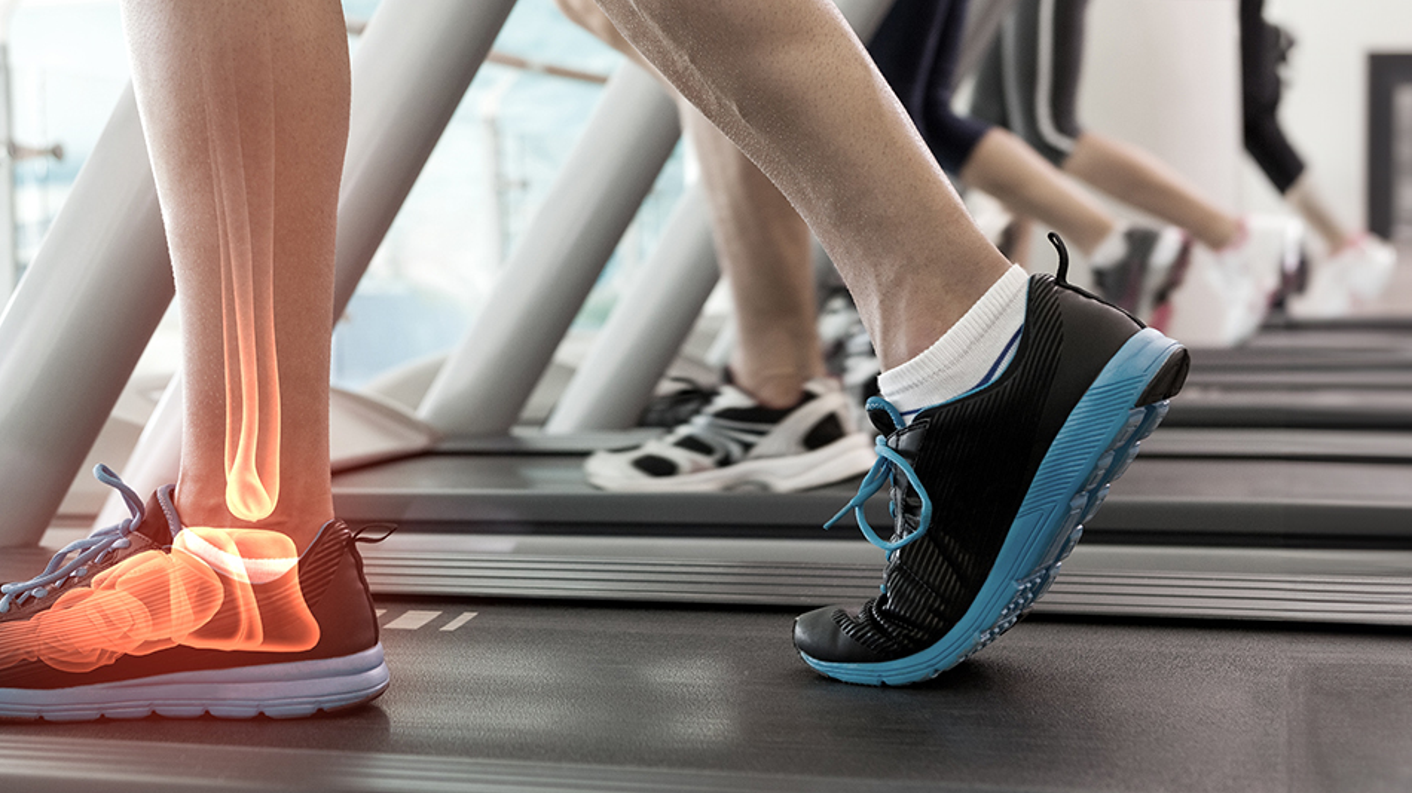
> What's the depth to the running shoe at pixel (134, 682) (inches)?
about 41.8 in
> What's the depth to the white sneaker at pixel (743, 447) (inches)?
about 75.1 in
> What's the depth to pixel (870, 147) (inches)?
about 41.2 in
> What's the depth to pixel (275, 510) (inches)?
about 42.1 in
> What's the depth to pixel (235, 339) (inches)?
about 41.9 in
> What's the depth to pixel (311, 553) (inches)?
about 41.7 in
